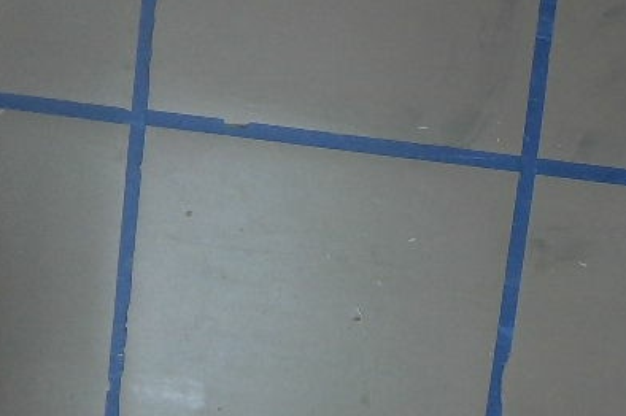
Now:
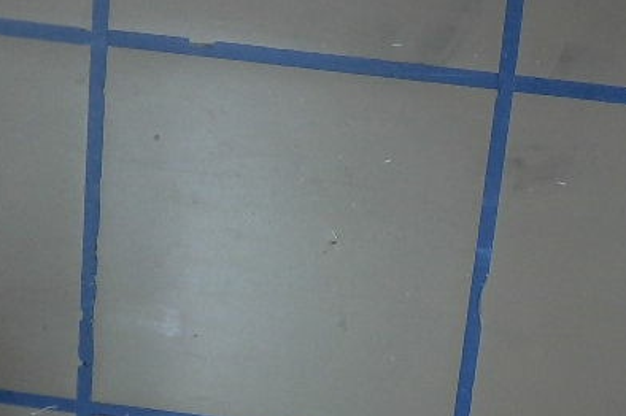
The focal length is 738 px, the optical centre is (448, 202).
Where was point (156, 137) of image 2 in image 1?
[189, 213]
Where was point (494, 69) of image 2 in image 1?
[517, 152]
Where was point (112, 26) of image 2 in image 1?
[151, 106]
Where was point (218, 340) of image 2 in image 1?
[241, 414]
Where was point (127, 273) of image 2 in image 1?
[155, 346]
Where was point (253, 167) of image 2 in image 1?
[281, 244]
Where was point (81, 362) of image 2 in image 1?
out of view
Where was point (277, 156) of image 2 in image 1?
[305, 233]
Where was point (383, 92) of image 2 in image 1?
[409, 174]
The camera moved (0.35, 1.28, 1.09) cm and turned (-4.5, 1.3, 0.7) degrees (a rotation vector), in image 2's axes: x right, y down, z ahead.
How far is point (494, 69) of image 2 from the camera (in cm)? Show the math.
Match in image 1: (517, 152)
Lens distortion: small
Without the rotation = (517, 152) rotated by (4.5, -1.3, -0.7) degrees = (500, 93)
Parallax in y = 93 - 69 = 24 px
Pixels from centre = 93 - 202 = -109 px
Depth = (focal length × move down - pixels from centre × move ahead) / parallax = (738 × 1.28 - (-109) × 1.09) / 24 = (944.64 - (-118.81)) / 24 = 1063.45 / 24 = 44.3 cm
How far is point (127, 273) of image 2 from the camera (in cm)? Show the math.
Match in image 1: (155, 346)
Lens distortion: small
Without the rotation = (155, 346) rotated by (4.5, -1.3, -0.7) degrees = (141, 291)
Parallax in y = 291 - 273 = 18 px
Pixels from centre = 291 - 202 = 89 px
Depth = (focal length × move down - pixels from centre × move ahead) / parallax = (738 × 1.28 - 89 × 1.09) / 18 = (944.64 - 97.01) / 18 = 847.63 / 18 = 47.1 cm
